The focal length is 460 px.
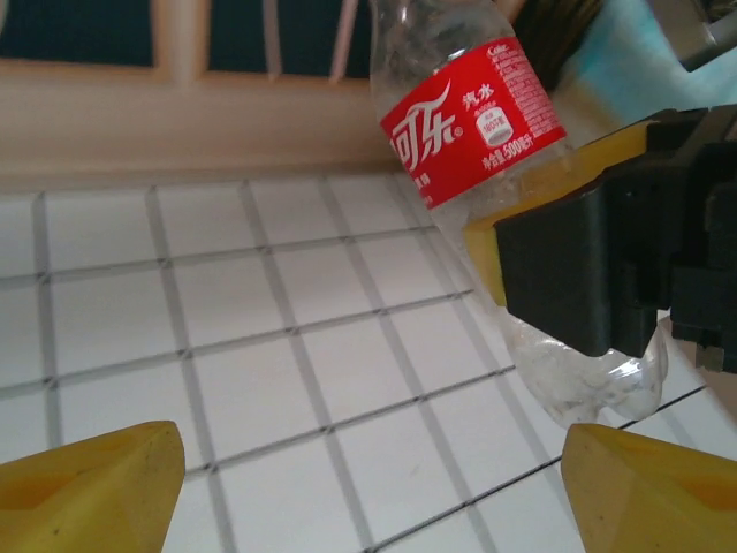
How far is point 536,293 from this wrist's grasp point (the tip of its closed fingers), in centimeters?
9.0

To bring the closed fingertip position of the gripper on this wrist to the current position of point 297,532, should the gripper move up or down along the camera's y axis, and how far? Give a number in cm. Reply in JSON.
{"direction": "down", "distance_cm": 16.0}

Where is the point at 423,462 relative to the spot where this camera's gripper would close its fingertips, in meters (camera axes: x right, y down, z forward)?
(0.050, 0.130, 0.314)

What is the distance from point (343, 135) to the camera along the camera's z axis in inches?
23.18

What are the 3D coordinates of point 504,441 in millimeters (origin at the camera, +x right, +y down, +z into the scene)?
(136, 160, 445)

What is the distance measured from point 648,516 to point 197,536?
340 millimetres

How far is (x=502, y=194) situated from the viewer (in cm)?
17.3

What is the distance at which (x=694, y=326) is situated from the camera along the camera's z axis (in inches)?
4.97

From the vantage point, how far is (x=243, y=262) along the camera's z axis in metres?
0.469

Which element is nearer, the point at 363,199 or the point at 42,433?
the point at 42,433

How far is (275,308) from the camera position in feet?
1.478

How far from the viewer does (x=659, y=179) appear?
0.121 meters

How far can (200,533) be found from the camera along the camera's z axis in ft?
1.069

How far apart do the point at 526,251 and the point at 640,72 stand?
0.254 metres

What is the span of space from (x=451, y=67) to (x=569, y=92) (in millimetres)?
270

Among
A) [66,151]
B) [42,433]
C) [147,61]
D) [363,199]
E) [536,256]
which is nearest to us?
[536,256]

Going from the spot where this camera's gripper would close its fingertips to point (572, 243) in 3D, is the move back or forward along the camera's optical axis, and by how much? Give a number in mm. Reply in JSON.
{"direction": "forward", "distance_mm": 46}

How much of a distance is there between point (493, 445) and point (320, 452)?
0.171 m

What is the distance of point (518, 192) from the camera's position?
6.74 inches

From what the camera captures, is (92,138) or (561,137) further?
(92,138)

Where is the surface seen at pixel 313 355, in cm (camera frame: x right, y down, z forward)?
(-5.0, 7.3, 43.4)

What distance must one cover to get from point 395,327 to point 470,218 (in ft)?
1.013

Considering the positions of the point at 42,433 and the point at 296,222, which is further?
the point at 296,222

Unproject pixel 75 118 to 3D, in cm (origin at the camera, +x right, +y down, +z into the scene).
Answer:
(-28.0, -15.5, 43.3)

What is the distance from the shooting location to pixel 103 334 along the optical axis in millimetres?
384

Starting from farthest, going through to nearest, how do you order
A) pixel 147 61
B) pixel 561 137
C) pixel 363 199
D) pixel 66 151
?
pixel 363 199, pixel 66 151, pixel 147 61, pixel 561 137

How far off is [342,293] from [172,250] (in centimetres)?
17.6
